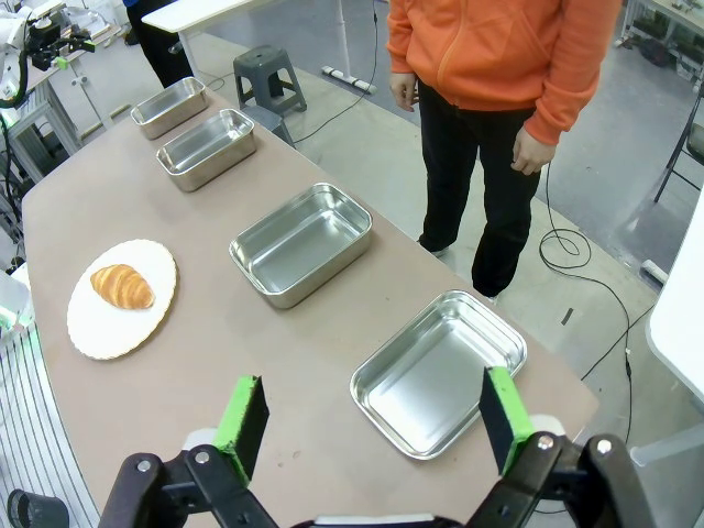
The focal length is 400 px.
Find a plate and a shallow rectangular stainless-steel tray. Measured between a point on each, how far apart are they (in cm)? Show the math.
Plate: at (103, 330), depth: about 53.4 cm
Shallow rectangular stainless-steel tray: at (416, 389), depth: about 45.2 cm
Gap across the image: about 46.8 cm
Depth gap = 53.4 - 45.2 = 8.2 cm
Distance = sqrt(gap across the image^2 + depth gap^2) = sqrt(46.8^2 + 8.2^2) = 47.5 cm
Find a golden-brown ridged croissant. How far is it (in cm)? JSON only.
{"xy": [116, 283], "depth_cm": 54.7}
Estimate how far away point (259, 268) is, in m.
0.578
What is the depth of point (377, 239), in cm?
58.3
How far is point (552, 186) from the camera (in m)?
1.708
